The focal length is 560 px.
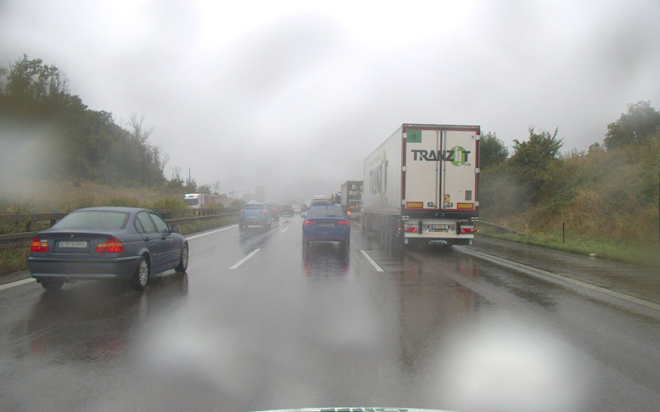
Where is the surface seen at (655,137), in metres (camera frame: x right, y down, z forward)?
(17.21, -3.34, 29.88)

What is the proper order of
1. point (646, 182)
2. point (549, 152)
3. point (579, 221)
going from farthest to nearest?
point (549, 152), point (579, 221), point (646, 182)

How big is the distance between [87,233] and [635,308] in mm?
8539

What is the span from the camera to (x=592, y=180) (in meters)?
31.4

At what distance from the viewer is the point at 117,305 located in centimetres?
866

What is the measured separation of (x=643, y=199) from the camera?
23.6 m

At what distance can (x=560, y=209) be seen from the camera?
30.7 meters

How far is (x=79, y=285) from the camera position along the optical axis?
338 inches

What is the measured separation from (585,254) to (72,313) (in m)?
16.1

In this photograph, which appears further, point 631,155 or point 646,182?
point 631,155

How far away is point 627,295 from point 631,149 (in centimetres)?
2548

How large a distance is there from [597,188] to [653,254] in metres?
15.6

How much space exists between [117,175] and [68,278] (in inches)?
66.0

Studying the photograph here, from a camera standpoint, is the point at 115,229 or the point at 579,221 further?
the point at 579,221

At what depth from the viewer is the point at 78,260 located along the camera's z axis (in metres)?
8.61

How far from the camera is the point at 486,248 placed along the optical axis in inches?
710

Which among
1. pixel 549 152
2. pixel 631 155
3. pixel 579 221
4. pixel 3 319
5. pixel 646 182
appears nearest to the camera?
pixel 3 319

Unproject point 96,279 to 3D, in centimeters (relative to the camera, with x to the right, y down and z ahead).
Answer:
(-371, 114, 861)

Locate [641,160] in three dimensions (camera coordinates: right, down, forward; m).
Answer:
(16.28, -2.12, 29.51)

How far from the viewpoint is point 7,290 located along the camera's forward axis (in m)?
9.68

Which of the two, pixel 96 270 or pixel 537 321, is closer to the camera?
pixel 537 321

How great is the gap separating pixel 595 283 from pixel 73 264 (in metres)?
9.64

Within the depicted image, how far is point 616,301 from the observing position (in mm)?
9155
